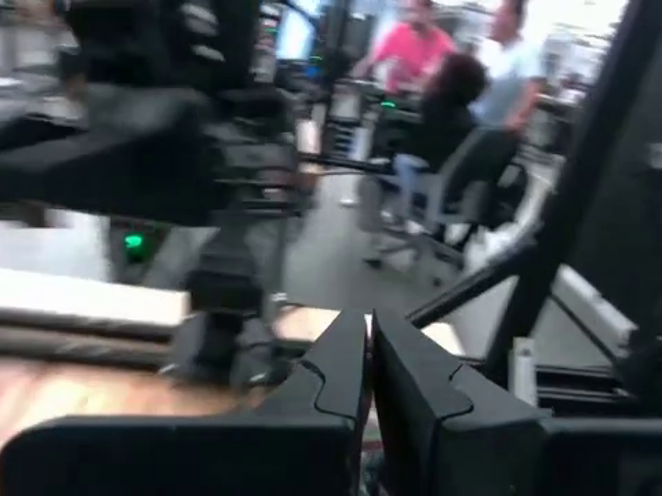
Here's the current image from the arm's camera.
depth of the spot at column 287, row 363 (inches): 22.3
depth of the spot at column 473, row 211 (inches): 98.8
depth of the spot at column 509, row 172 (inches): 94.7
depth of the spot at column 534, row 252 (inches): 19.6
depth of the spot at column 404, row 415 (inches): 2.9
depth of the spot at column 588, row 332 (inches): 99.6
